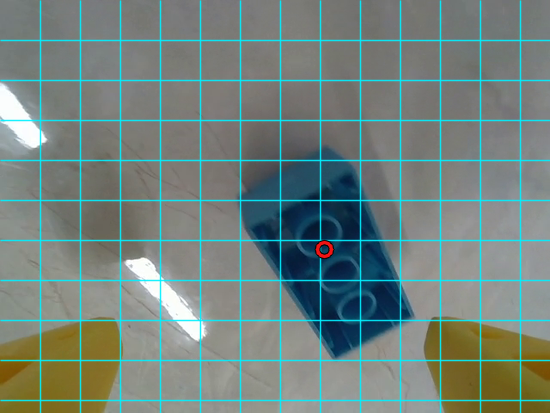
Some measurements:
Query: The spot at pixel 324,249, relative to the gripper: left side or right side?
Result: right
